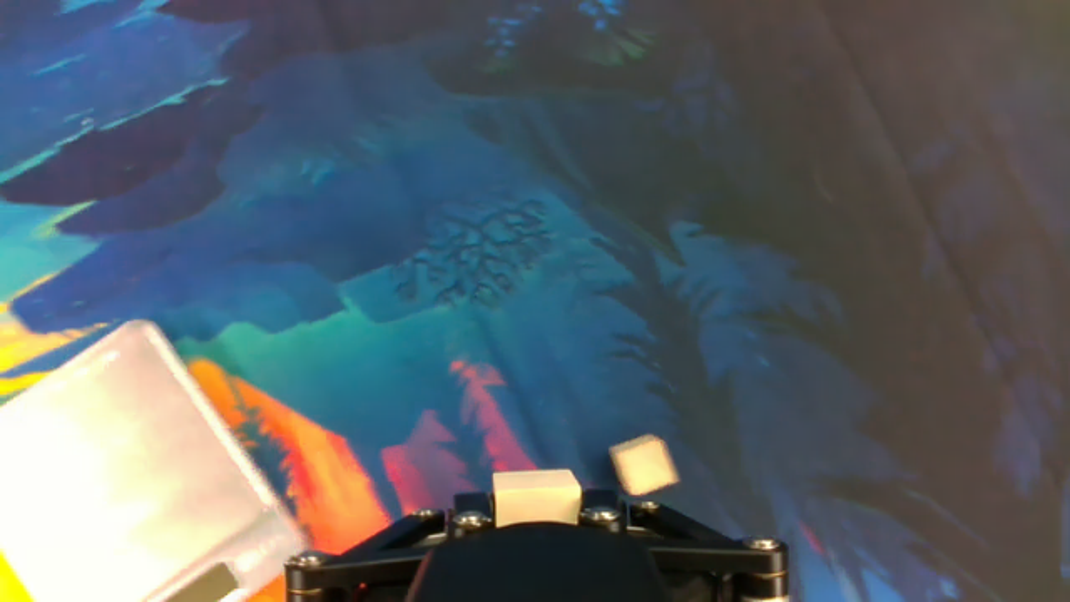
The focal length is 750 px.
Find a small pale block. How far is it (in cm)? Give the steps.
Position in the image: (641, 457)
Opposite edges: (617, 474), (669, 456)
Size in the image = sqrt((669 - 617)**2 + (474 - 456)**2) = 55 px
Actual size ~ 2.4 cm
Distance from the camera = focal length * actual size / size in the image = 750 * 2.4 / 55 = 32.7 cm
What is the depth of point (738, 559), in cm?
13.6
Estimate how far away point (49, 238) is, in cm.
34.3
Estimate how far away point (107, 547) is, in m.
0.325
